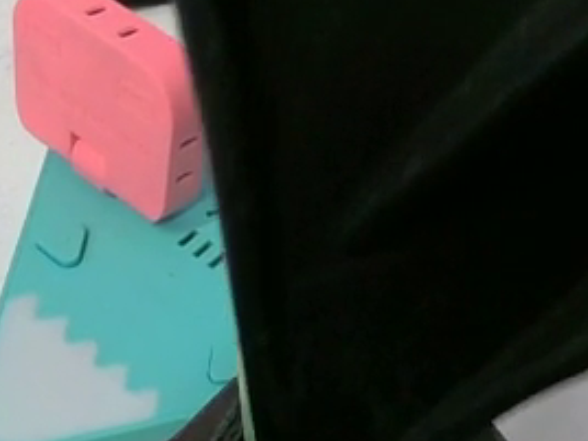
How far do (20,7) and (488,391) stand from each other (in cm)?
22.4

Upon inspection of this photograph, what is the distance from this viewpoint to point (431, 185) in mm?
67

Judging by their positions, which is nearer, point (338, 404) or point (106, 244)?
point (338, 404)

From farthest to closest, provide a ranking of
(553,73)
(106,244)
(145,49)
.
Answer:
(106,244) > (145,49) > (553,73)

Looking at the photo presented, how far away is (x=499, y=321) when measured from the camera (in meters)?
0.072

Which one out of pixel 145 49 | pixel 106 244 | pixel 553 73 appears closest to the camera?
pixel 553 73

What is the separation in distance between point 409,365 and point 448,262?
0.035ft

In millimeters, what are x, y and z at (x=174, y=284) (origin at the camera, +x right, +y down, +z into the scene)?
(-35, 20, 265)

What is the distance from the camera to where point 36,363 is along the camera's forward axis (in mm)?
246

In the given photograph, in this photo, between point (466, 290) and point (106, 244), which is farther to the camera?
point (106, 244)

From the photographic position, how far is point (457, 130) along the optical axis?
0.212 feet

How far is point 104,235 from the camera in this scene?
10.77 inches

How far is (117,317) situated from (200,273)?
28 mm

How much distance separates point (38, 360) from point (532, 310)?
0.201 metres

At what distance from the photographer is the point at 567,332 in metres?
0.069

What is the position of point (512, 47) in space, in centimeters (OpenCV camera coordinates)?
(1.6, -1.2, 6.2)

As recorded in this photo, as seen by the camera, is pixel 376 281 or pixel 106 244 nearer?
pixel 376 281

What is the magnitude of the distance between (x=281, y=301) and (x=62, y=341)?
187 mm

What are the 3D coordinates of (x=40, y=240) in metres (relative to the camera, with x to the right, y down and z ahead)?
(-0.076, 0.007, 0.270)

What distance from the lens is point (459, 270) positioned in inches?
2.79

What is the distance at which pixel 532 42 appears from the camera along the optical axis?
0.061 meters

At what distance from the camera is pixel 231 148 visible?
0.072 metres
